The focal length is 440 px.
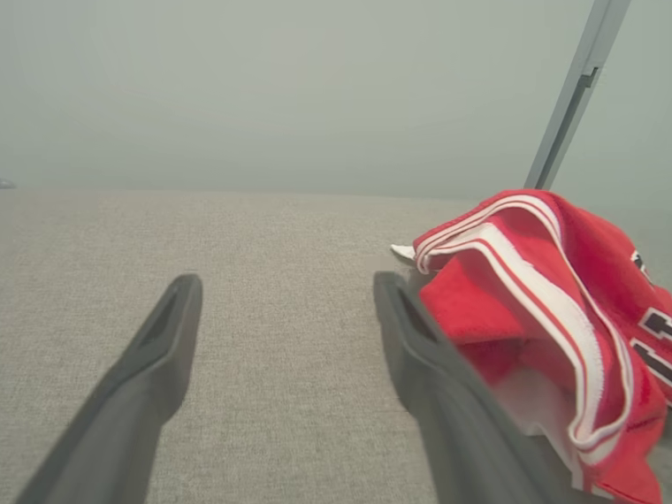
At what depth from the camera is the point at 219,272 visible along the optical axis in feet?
1.01

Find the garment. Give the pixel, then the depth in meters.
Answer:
(552, 316), 0.206 meters

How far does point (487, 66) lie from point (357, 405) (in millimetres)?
657

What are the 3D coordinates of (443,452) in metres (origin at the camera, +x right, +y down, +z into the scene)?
(0.016, 0.031, 0.071)

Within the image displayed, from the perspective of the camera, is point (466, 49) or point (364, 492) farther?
point (466, 49)

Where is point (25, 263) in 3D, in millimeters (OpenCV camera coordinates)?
(-217, 9, 288)

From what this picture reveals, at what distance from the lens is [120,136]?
0.63 meters

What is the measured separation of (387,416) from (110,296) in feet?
0.59

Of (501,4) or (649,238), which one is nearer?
(649,238)

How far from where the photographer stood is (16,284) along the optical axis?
26.8 centimetres

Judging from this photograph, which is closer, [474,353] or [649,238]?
[474,353]

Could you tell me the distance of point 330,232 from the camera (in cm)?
38.6

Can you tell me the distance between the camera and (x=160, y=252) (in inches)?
12.63

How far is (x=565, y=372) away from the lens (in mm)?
206

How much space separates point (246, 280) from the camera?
30.5cm

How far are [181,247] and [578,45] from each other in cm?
74.0

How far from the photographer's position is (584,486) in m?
0.20

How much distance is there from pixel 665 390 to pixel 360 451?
6.01 inches
